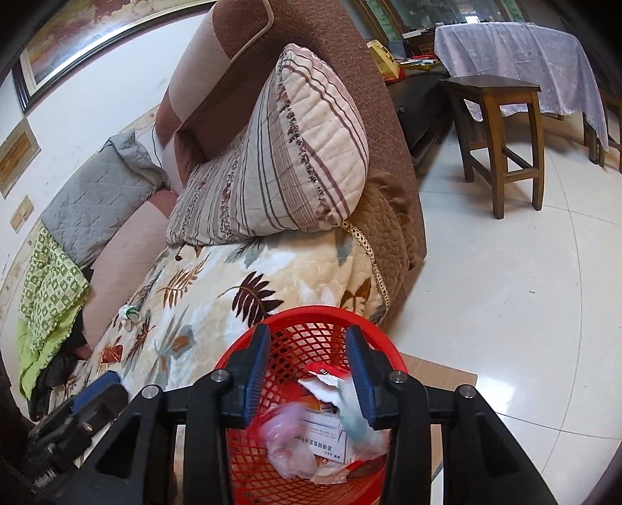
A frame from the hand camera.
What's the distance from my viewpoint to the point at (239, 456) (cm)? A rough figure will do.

19 cm

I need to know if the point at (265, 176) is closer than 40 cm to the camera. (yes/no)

Yes

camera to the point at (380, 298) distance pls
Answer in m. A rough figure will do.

0.38 m

